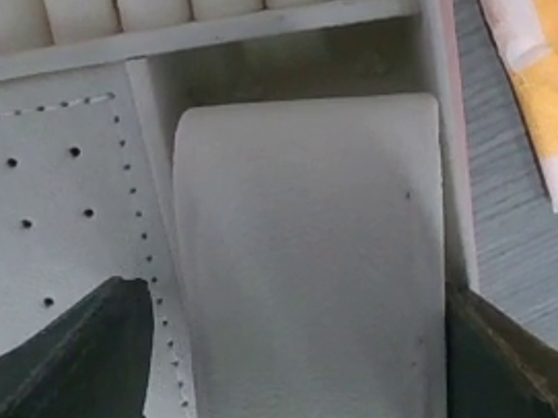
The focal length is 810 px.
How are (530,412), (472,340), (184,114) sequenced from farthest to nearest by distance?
(184,114), (472,340), (530,412)

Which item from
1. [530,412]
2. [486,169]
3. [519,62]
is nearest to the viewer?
[530,412]

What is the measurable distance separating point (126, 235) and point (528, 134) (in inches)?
4.76

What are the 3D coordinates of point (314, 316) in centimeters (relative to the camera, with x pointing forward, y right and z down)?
(13.3, 0.6, 1.8)

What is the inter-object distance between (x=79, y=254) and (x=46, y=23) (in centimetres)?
4.4

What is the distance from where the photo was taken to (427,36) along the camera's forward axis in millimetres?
136

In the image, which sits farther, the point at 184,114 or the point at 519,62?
the point at 519,62

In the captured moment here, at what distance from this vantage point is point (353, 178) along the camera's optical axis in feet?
0.426

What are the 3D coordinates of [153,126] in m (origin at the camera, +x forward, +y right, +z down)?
(0.147, -0.023, -0.015)

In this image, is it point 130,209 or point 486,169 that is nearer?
point 130,209

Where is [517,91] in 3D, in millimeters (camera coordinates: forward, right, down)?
(211, 63, -31)

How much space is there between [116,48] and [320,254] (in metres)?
0.052

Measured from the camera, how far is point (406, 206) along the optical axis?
0.129 metres

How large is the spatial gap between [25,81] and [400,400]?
8.7 cm

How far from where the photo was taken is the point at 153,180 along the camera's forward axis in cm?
15.1

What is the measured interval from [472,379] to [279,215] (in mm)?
40

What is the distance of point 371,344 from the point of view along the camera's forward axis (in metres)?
0.133

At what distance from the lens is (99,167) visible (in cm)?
15.2

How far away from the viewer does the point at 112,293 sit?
0.442ft

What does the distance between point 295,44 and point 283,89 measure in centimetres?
1.0

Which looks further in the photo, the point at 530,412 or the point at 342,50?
the point at 342,50

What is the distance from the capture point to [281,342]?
0.442 ft

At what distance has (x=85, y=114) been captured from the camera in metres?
0.149
